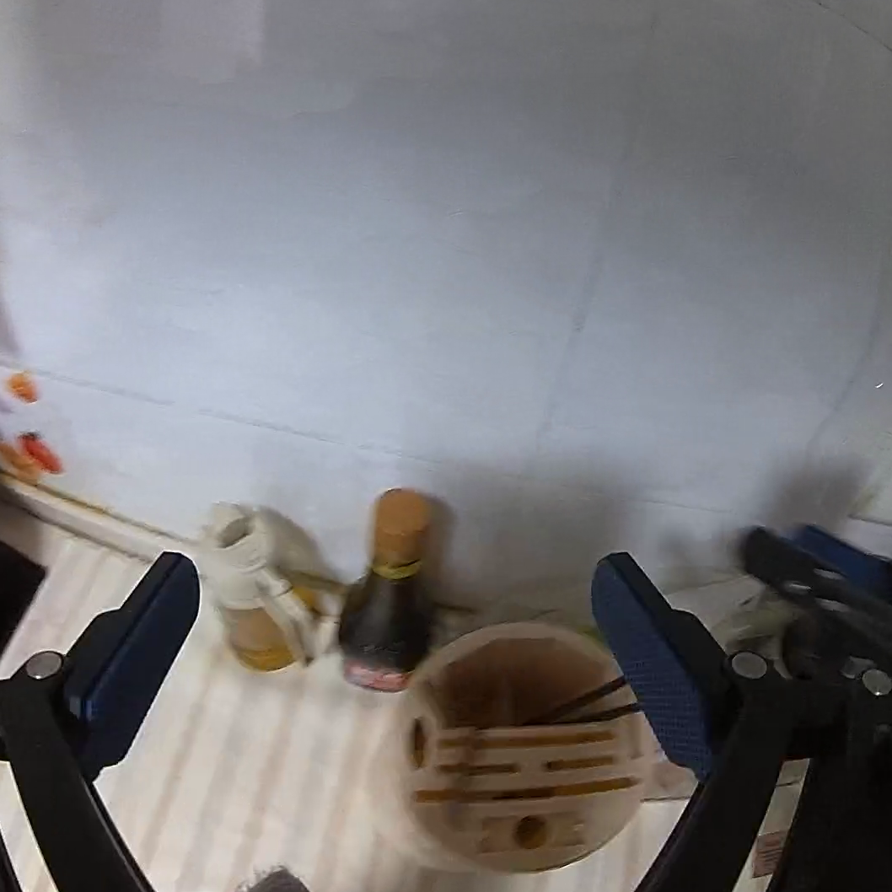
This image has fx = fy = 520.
Input: How wide do my fingers need to spread to hold the tan cap at (399,513)? [inches] Tell me briefly.
Output: It's about 1.1 in across.
Input: depth from camera for the round pale wooden utensil holder at (493,790)
[inches] Tell me briefly.
Output: 7.6 in from the camera.
Input: Estimate how far from the lens the tan cap at (399,513) is. [inches] Tell me briefly.
Output: 10.6 in, roughly.
